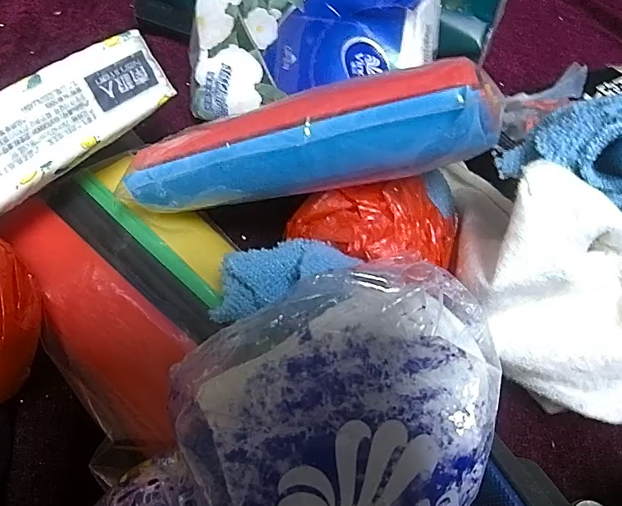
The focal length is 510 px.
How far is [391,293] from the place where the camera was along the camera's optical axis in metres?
0.085

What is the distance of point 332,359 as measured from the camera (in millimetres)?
76

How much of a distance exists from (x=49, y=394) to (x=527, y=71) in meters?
0.250

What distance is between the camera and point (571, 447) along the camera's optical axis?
0.117m

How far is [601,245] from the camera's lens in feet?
0.319

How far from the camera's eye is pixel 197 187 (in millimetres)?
109

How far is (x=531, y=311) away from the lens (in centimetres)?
10.5

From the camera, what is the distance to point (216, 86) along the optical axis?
6.09 inches

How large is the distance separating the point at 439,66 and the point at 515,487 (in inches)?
3.14

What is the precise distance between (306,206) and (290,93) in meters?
0.053

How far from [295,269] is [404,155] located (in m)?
0.031

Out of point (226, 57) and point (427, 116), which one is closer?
point (427, 116)

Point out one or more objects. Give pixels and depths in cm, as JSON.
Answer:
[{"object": "white tissue pack", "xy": [33, 134], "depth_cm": 9.8}, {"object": "white towel", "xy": [573, 297], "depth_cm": 10.1}]

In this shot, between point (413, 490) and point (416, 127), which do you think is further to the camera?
point (416, 127)

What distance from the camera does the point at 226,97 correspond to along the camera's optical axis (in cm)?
15.5

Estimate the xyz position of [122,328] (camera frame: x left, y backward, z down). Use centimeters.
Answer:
(3.9, -10.0, 1.6)

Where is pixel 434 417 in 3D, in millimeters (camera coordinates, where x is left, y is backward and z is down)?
(-20, -75, 25)

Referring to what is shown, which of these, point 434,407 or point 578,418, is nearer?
point 434,407
